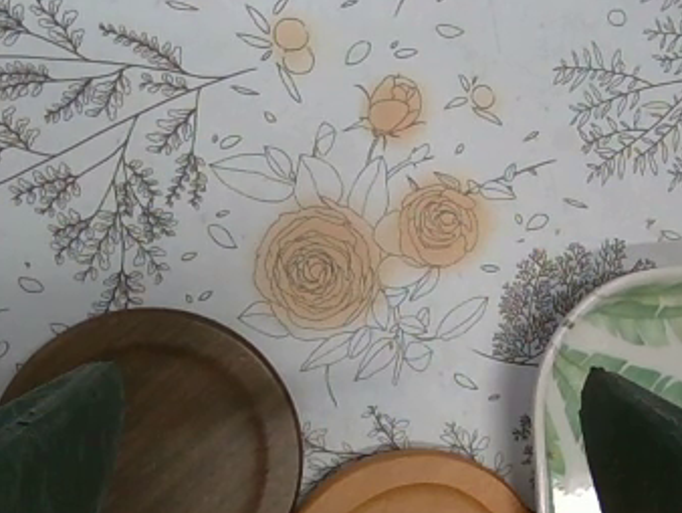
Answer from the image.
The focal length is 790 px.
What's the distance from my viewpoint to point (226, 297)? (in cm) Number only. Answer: 23.9
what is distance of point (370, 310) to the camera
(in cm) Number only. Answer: 24.7
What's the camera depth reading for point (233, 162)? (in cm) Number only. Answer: 24.1
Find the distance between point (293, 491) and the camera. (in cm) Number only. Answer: 23.4
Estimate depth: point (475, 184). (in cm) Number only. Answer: 25.4
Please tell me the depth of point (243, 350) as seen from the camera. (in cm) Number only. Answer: 23.3
